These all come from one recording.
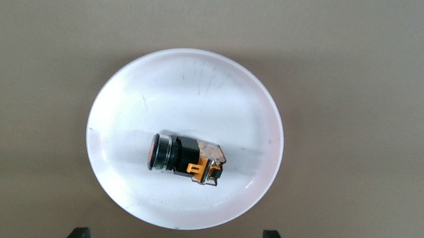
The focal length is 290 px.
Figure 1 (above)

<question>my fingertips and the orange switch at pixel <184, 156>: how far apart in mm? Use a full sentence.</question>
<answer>The orange switch at pixel <184, 156> sits 104 millimeters from the gripper's fingertips.</answer>
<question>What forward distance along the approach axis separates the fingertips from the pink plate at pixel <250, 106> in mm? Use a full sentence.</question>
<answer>The fingertips would come level with the pink plate at pixel <250, 106> after a forward move of 122 millimeters.</answer>
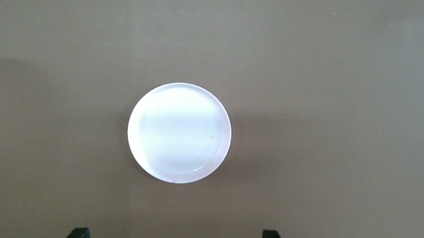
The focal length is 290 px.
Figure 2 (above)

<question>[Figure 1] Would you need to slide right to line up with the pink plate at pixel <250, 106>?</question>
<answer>yes</answer>
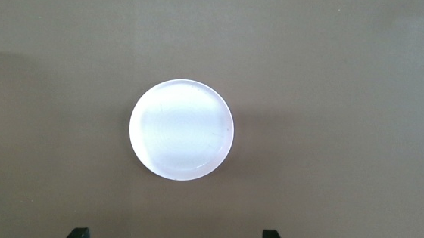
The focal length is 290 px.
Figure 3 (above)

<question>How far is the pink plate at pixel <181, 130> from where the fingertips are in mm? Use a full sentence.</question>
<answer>The gap between the jaw tips and the pink plate at pixel <181, 130> is about 379 millimeters.</answer>
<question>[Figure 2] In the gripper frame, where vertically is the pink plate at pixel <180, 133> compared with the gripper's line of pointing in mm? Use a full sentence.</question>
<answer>In the gripper's own frame, the pink plate at pixel <180, 133>'s up/down displacement from the approach line is 11 millimeters up.</answer>
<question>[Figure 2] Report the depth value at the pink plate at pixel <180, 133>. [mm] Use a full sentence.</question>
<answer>Measured from the camera, the pink plate at pixel <180, 133> is 542 millimeters away.</answer>
